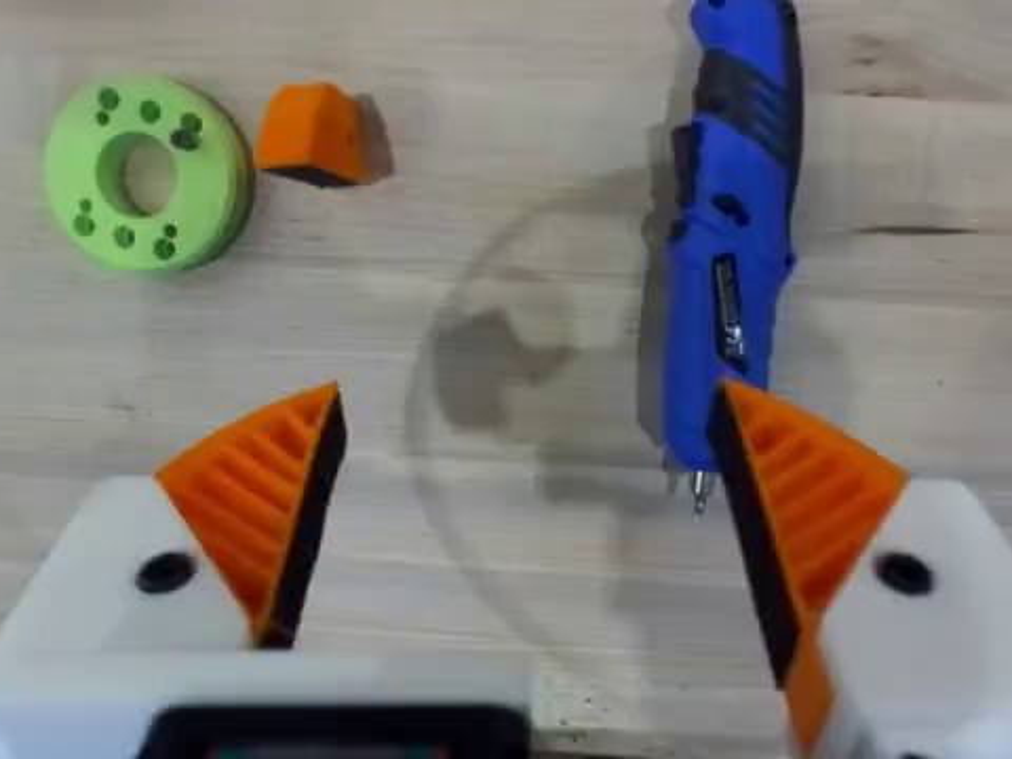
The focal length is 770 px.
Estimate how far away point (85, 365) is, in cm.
38.3
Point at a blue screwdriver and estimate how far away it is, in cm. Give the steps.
Pixel: (738, 232)
Endpoints: (667, 245), (791, 252)
Size in pixels = sqrt((791 - 667)^2 + (252 - 245)^2) = 124 px
Real size: about 5.2 cm
Depth = focal length * real size / size in pixels = 770 * 5.2 / 124 = 32.3 cm
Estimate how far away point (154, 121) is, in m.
0.348
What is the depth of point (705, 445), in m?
0.334
